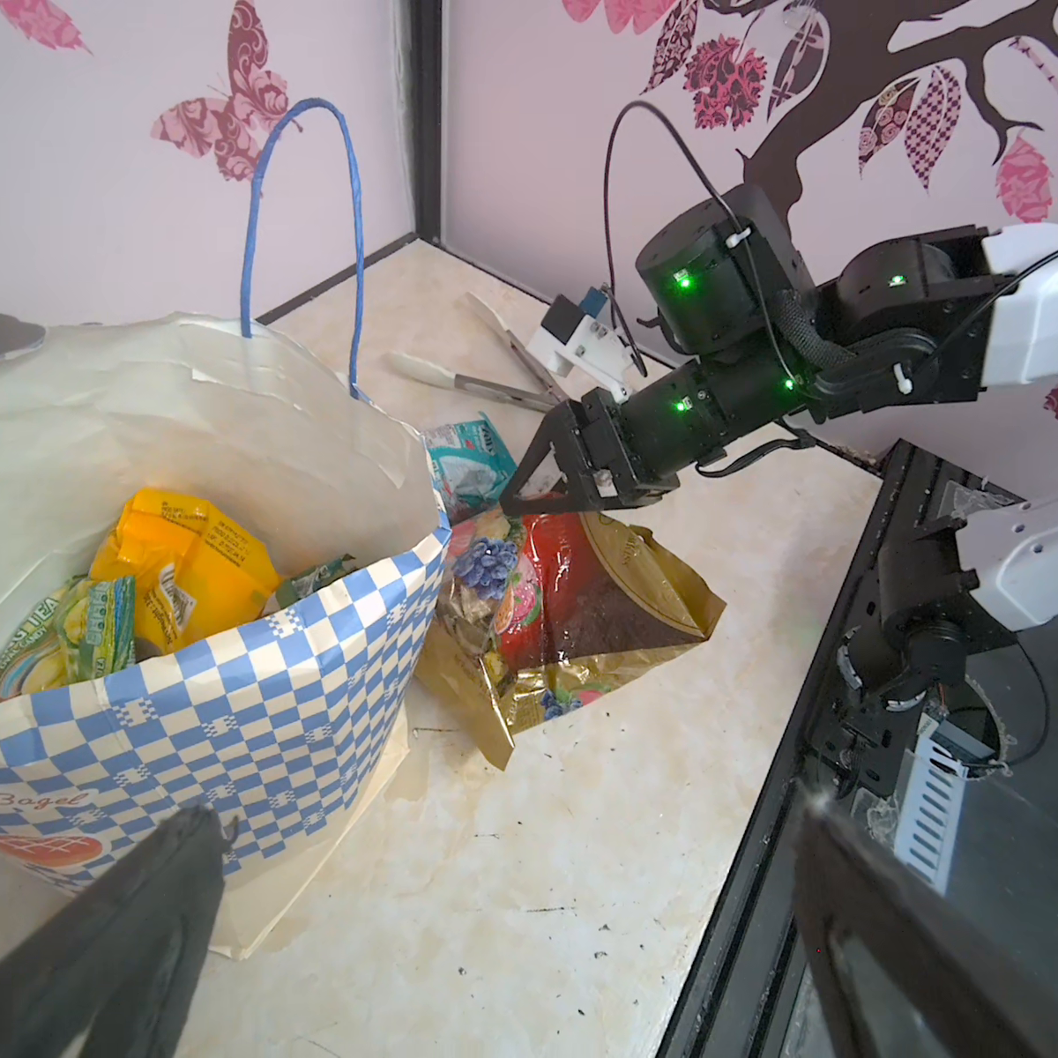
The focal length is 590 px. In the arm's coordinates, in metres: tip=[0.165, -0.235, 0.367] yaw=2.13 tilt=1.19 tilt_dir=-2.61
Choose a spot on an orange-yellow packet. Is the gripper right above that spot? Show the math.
Orange-yellow packet: pixel (200, 567)
Going straight down, the gripper lands at: (460, 1002)
Error right in the picture ≈ -0.191 m
Error up in the picture ≈ 0.219 m
Picture right, in the arm's axes = (cos(yaw), sin(yaw)) = (cos(2.13), sin(2.13)) = (-0.531, 0.848)
Picture up, in the arm's axes = (-sin(yaw), cos(yaw)) = (-0.848, -0.531)
Move = error right × picture right + error up × picture up = -0.191 × (-0.531, 0.848) + 0.219 × (-0.848, -0.531) = (-0.084, -0.278) m
Target = tip + move = (0.165, -0.235) + (-0.084, -0.278) = (0.081, -0.513) m
Distance to move = √((-0.084)² + (-0.278)²) = 0.290 m
Lined up (within 0.02 m)? 0.290 ≥ 0.02, so no
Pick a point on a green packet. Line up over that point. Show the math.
Green packet: pixel (70, 644)
Going straight down, the gripper lands at: (460, 1002)
Error right in the picture ≈ -0.267 m
Error up in the picture ≈ 0.172 m
Picture right, in the arm's axes = (cos(yaw), sin(yaw)) = (cos(2.13), sin(2.13)) = (-0.531, 0.848)
Picture up, in the arm's axes = (-sin(yaw), cos(yaw)) = (-0.848, -0.531)
Move = error right × picture right + error up × picture up = -0.267 × (-0.531, 0.848) + 0.172 × (-0.848, -0.531) = (-0.004, -0.318) m
Target = tip + move = (0.165, -0.235) + (-0.004, -0.318) = (0.161, -0.553) m
Distance to move = √((-0.004)² + (-0.318)²) = 0.318 m
Lined up before moving (within 0.02 m)? 0.318 ≥ 0.02, so no
